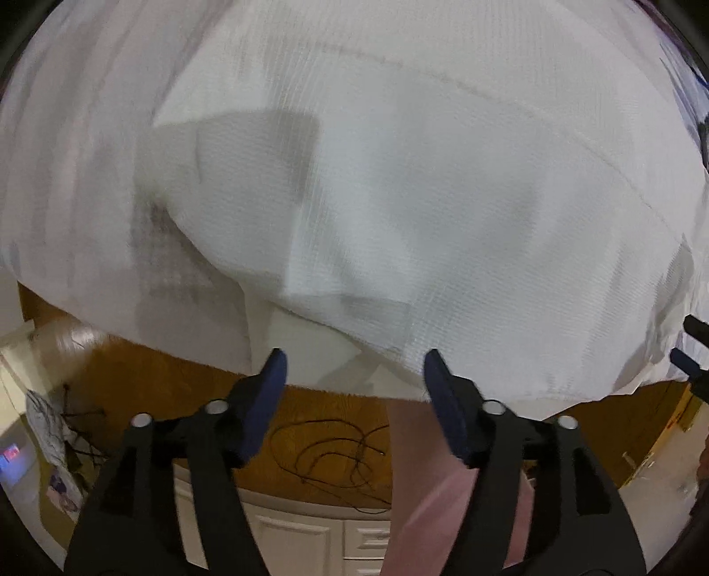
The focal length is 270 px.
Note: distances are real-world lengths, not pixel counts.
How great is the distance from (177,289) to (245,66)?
0.165 m

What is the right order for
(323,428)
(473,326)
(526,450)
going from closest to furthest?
(526,450) < (473,326) < (323,428)

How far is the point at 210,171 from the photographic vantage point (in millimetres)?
141

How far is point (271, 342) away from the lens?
0.589 feet

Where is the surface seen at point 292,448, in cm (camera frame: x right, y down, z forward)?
(-27.4, 71.4, 105.8)

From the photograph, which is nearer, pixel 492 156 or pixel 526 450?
pixel 526 450

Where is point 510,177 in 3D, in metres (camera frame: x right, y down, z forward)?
(0.104, -0.075, 0.149)

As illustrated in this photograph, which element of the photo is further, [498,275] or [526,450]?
[498,275]

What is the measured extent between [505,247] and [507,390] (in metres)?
0.117

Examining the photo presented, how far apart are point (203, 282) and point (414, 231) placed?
0.473 feet

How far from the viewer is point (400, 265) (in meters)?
0.169

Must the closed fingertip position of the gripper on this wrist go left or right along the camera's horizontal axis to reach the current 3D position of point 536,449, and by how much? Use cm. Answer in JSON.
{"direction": "right", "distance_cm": 6.0}

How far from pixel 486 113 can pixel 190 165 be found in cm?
19.7

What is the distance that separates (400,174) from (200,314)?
0.163 m

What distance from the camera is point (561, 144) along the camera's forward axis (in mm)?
148

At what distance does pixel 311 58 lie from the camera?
12.8 cm

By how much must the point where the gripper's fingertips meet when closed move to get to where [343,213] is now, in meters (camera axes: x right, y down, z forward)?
(-0.006, -0.079, 0.025)

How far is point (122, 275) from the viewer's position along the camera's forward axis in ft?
0.530

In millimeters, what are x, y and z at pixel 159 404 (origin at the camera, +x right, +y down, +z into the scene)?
(-884, 524, 936)

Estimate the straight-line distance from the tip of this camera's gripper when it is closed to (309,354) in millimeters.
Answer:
60

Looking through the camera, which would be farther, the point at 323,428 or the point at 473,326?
the point at 323,428

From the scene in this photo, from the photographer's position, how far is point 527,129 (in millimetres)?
144

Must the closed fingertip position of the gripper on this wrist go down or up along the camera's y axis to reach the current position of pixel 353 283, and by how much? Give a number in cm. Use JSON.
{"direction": "up", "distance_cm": 3.9}

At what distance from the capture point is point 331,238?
16.0 centimetres

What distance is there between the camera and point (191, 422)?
6.9 cm

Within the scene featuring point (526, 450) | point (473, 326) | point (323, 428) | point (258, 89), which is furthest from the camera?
point (323, 428)

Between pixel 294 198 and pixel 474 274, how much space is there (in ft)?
0.413
